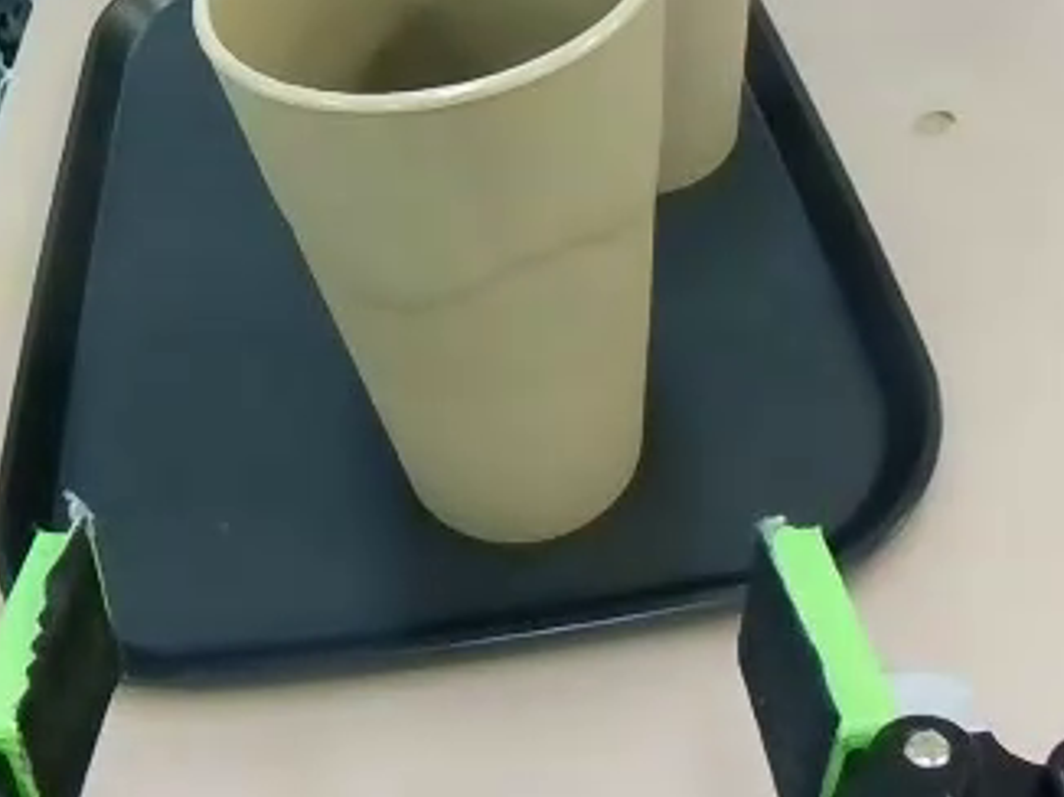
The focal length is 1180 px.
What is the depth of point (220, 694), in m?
0.286
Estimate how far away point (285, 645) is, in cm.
28.6
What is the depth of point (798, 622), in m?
0.111
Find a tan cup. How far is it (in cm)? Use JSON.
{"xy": [432, 31], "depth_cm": 26.5}
